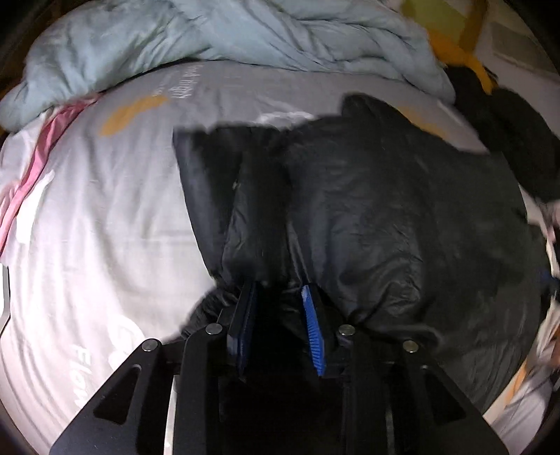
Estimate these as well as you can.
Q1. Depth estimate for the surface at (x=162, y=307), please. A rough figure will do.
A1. The z-distance from the camera to the surface at (x=162, y=307) is 13 centimetres.

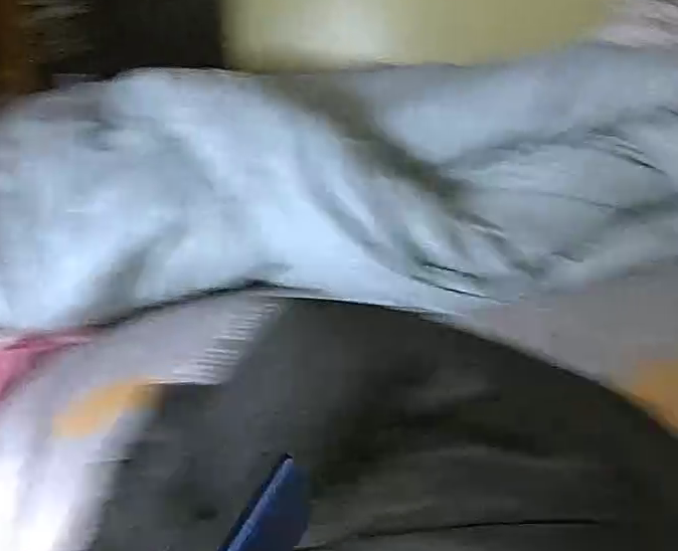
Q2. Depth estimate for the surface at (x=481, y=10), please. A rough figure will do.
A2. The z-distance from the camera to the surface at (x=481, y=10) is 95 centimetres.

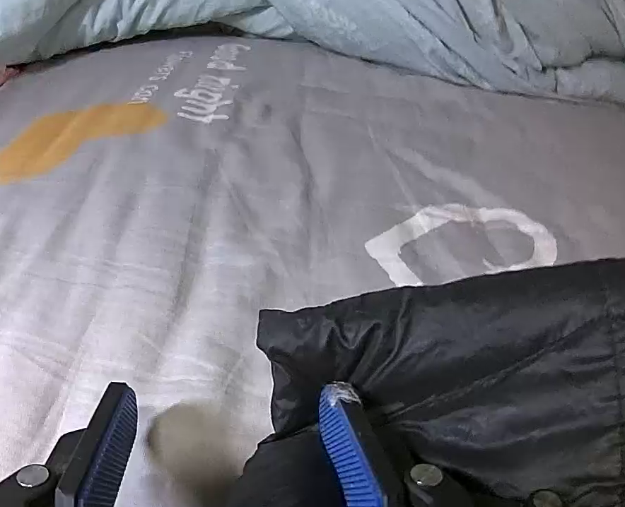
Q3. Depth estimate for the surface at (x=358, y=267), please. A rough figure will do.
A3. The z-distance from the camera to the surface at (x=358, y=267) is 19 centimetres.

